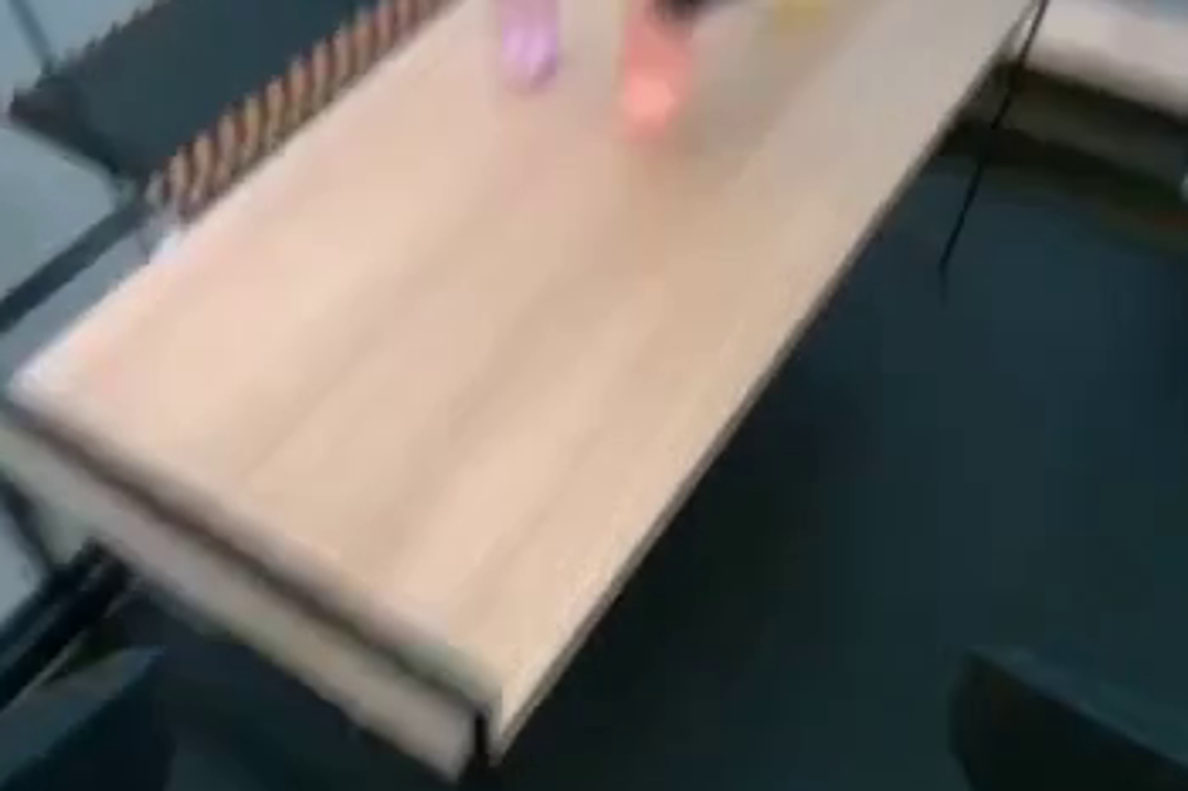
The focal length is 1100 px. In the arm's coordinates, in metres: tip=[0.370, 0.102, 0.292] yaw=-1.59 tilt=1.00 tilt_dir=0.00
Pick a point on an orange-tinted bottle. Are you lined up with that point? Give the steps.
Orange-tinted bottle: pixel (656, 72)
Spot straight below the gripper: below the picture
Gap right in the picture ≈ 0.053 m
Gap up in the picture ≈ 0.275 m
Picture right, in the arm's axes = (cos(yaw), sin(yaw)) = (cos(-1.59), sin(-1.59)) = (-0.019, -1.000)
Picture up, in the arm's axes = (-sin(yaw), cos(yaw)) = (1.000, -0.019)
Move = gap right × picture right + gap up × picture up = 0.053 × (-0.019, -1.000) + 0.275 × (1.000, -0.019) = (0.274, -0.058) m
New position = tip + move = (0.370, 0.102) + (0.274, -0.058) = (0.644, 0.044) m
Distance to move = √(0.274² + (-0.058)²) = 0.280 m
Lined up (within 0.02 m)? 0.280 ≥ 0.02, so no
